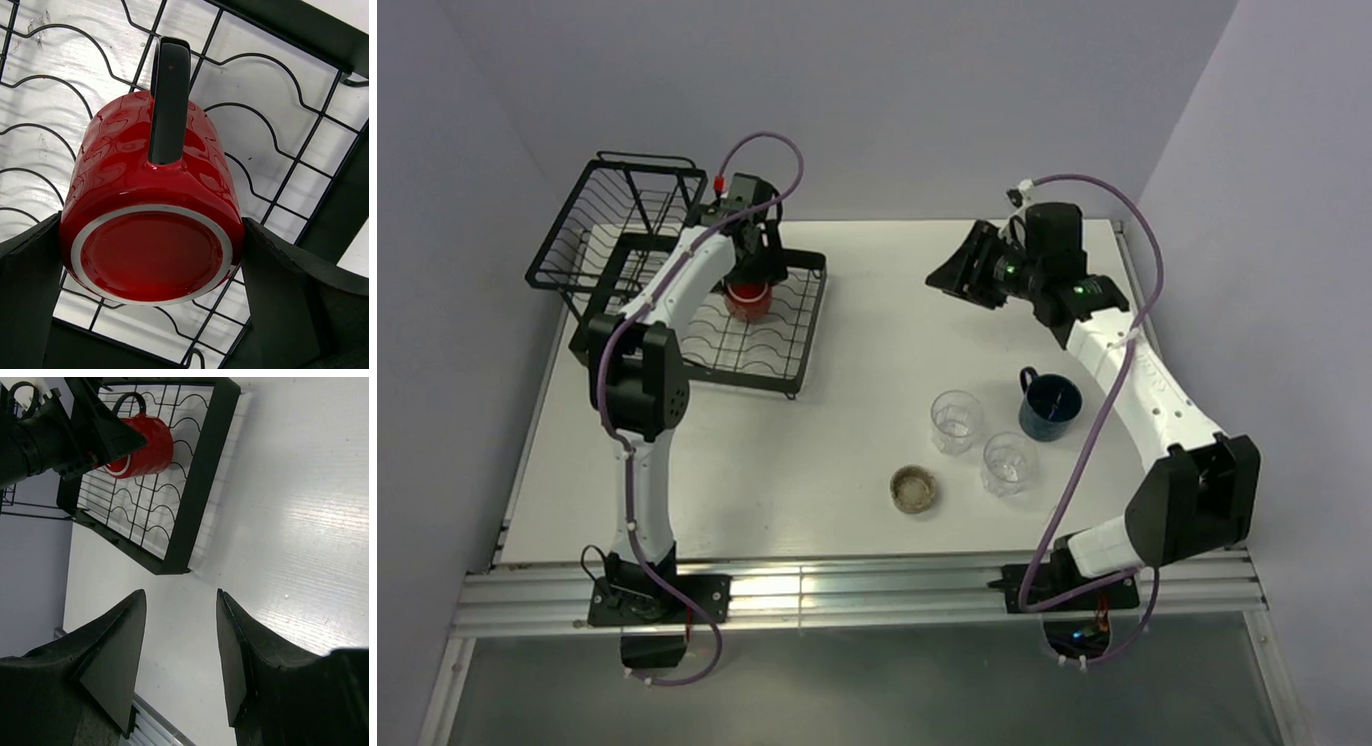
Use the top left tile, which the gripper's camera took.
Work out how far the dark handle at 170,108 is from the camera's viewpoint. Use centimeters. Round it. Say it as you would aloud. eleven centimetres
